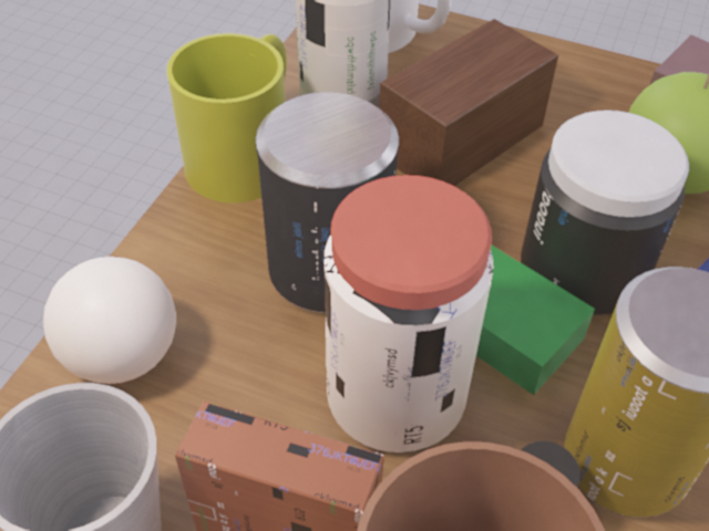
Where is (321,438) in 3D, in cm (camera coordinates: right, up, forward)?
(-1.4, -7.4, 36.9)

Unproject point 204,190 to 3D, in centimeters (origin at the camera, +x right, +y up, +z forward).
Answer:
(-9.8, 4.9, 56.9)

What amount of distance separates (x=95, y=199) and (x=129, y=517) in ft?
4.176

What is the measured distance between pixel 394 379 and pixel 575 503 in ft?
0.349

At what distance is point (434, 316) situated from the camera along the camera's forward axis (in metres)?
0.364

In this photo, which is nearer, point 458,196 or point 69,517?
point 458,196

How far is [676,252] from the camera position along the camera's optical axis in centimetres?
54.7

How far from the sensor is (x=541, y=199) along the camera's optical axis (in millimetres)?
479

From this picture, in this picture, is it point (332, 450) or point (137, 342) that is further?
point (137, 342)

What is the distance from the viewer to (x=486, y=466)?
335 mm

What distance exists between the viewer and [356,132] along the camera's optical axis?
17.74 inches

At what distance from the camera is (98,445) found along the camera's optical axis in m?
0.402

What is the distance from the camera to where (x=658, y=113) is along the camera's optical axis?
54.0 cm

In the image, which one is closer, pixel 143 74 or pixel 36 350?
pixel 36 350

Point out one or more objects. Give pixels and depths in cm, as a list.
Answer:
- ball [110,320]: 43.2 cm
- jar [404,310]: 36.3 cm
- can [666,388]: 34.5 cm

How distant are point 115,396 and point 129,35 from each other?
1643 millimetres

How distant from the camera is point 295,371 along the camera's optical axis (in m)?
0.484

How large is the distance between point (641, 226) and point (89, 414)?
28.9 centimetres
